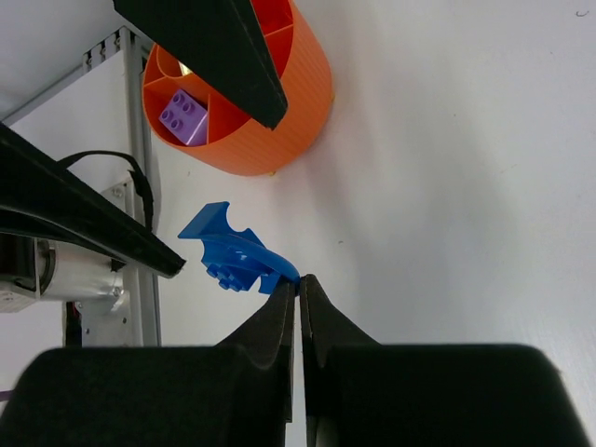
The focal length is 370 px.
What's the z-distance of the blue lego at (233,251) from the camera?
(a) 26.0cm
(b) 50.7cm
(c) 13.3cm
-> c
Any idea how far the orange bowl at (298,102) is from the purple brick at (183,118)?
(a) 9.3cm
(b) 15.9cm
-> a
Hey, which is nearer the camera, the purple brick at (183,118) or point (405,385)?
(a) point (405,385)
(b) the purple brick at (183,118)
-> a
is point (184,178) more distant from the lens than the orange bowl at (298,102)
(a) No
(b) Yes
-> b
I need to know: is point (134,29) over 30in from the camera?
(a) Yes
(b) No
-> b
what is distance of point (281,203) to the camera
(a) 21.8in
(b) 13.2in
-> b
